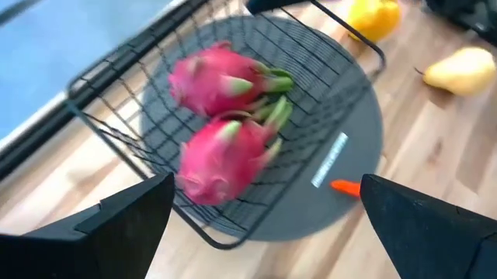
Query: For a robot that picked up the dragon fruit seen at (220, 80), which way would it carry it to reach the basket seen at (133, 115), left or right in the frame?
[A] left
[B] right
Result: A
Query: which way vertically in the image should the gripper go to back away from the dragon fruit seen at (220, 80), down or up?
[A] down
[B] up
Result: A
